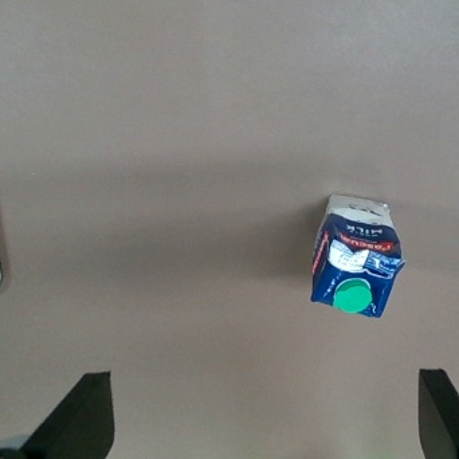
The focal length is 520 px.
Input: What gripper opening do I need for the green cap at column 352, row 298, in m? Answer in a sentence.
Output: For the green cap at column 352, row 298, the width is 0.034 m.
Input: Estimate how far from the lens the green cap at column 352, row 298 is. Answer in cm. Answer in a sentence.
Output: The distance between the lens and the green cap at column 352, row 298 is 48.9 cm.
